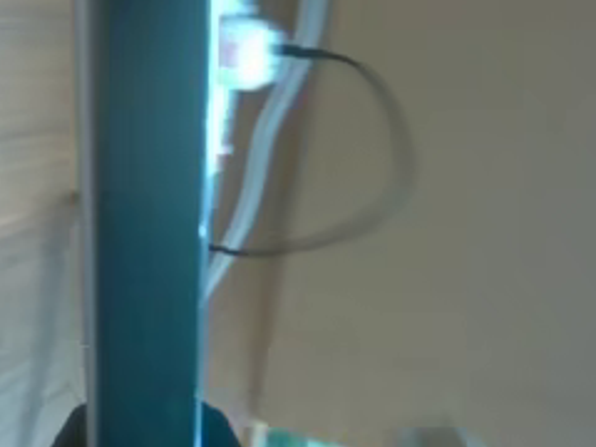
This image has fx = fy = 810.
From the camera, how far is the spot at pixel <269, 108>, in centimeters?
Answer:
80.6 centimeters.
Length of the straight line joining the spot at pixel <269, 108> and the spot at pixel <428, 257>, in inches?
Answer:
That's roughly 11.3 inches.
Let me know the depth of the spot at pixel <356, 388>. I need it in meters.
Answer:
I'd say 1.033 meters.
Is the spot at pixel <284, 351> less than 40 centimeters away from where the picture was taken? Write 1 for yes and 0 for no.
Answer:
0
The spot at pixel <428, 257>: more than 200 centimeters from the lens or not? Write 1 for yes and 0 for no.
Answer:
0
